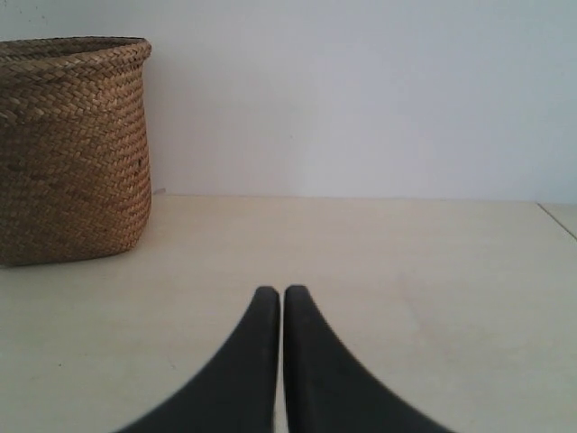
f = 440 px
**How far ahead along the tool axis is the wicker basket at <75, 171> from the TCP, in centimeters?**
Something like 35.2 centimeters.

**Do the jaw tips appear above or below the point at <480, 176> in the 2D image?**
The jaw tips appear below the point at <480, 176> in the 2D image.

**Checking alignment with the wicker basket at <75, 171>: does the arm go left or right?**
For the wicker basket at <75, 171>, it's left.

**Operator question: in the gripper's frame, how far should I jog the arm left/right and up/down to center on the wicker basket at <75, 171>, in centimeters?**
You'd move 21.9 centimeters left and 6.8 centimeters down.

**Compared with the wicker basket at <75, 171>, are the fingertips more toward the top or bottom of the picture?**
The fingertips are nearer the bottom of the picture than the wicker basket at <75, 171>.

